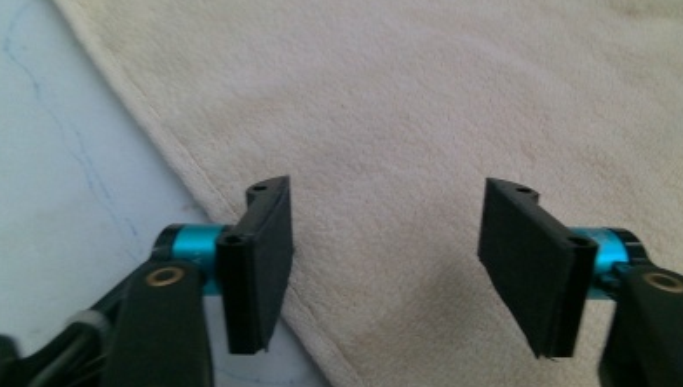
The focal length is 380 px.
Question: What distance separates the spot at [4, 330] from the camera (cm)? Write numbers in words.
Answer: Nine centimetres

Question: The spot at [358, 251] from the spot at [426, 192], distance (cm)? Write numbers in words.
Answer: Three centimetres

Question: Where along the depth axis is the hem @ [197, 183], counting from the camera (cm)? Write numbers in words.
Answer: Eleven centimetres

